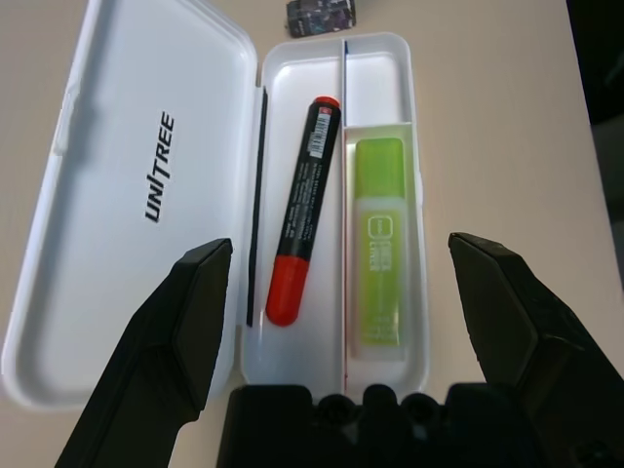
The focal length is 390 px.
Looking at the picture, what's the actual width of the red marker? (in millimeters) Digits only.
17
How distant is the red marker from the pencil case? (in millimeters) Digits only.
71
Give the true size of the red marker along its longest axis. (in millimeters) Digits only.
125
